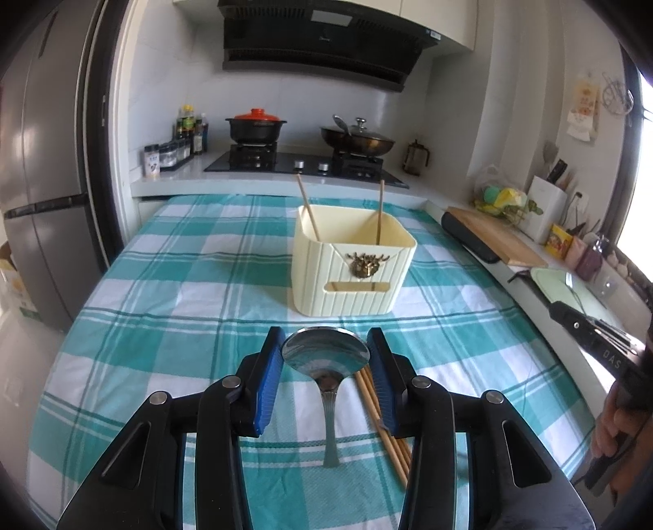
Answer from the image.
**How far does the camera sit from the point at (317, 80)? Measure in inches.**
around 39.0 inches

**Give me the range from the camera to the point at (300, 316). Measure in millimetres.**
around 362 millimetres

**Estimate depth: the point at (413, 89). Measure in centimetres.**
around 105.2 centimetres

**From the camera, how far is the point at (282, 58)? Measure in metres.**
around 0.827 metres

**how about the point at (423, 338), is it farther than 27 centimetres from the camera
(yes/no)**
yes

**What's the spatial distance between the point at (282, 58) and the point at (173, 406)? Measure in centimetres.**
around 126.7 centimetres

